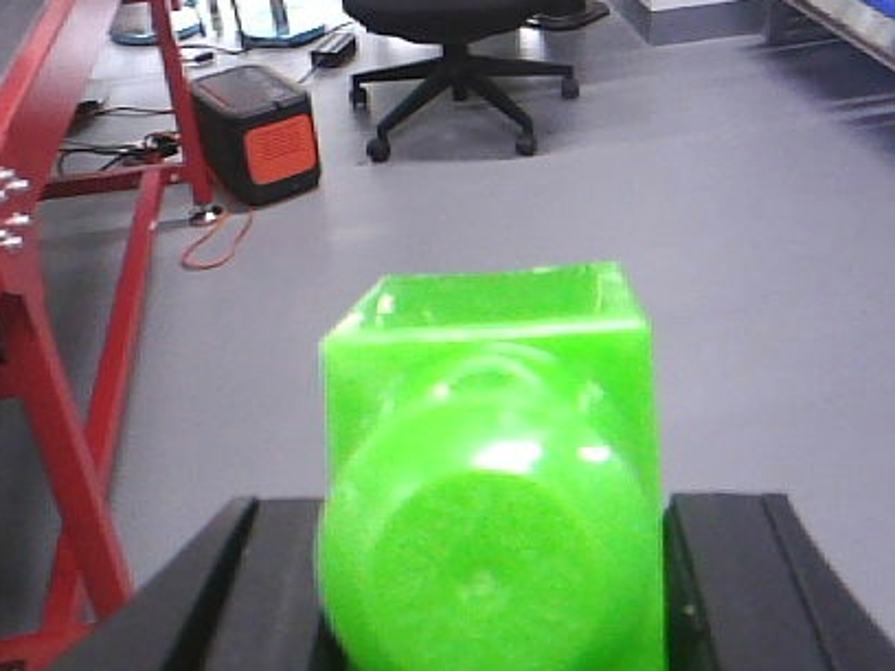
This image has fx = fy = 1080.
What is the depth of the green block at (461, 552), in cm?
9.3
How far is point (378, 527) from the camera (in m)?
0.087
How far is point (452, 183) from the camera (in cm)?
266.7
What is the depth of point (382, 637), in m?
0.087
